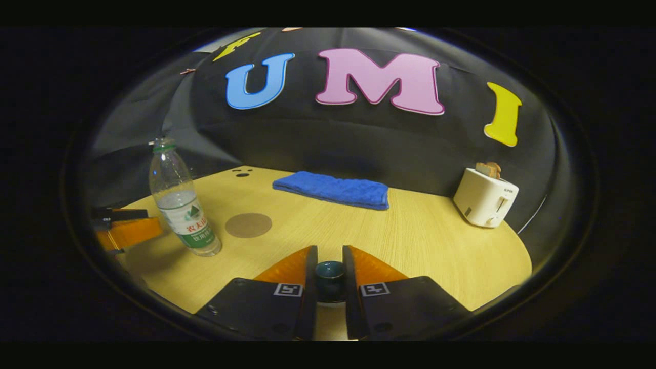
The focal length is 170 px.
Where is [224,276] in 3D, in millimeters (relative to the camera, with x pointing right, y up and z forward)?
(-145, -137, 161)

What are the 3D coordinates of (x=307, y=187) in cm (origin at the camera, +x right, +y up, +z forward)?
(-6.2, 0.4, 46.0)

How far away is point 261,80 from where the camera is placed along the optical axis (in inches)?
17.15

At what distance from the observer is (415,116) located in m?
0.388

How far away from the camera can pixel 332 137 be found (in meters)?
0.506

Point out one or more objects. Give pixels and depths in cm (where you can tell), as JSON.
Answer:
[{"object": "bottle", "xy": [184, 205]}, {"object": "teal cup", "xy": [329, 270], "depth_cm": 10.2}]

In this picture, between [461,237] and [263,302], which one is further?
[461,237]

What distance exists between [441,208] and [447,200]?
0.096m

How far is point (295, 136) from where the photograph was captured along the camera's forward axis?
539mm

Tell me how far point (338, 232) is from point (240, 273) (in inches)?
7.49

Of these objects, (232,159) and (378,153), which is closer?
(378,153)

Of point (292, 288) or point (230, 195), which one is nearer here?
point (292, 288)

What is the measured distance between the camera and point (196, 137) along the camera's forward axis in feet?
1.601

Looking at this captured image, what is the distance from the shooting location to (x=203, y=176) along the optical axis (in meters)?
0.582

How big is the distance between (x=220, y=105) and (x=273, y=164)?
405 mm

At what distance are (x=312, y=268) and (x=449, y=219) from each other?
41.8 cm

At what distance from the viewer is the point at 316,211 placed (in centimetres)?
36.7

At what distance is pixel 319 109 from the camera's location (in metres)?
0.464
